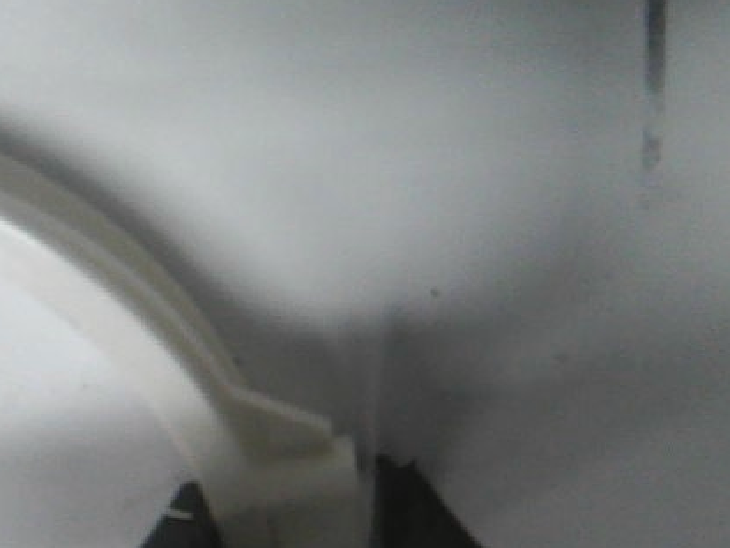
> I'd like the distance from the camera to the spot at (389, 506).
Its depth is about 103 millimeters.
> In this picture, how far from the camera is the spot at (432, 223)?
I'd estimate 118 millimeters.
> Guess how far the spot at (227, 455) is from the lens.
Around 105 millimeters.
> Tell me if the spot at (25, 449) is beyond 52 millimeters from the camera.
yes
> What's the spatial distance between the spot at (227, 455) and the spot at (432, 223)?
Approximately 41 millimeters.
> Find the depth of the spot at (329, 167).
That's 114 millimeters.
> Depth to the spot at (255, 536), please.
About 109 millimeters from the camera.
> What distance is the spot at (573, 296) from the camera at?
Around 123 millimeters.
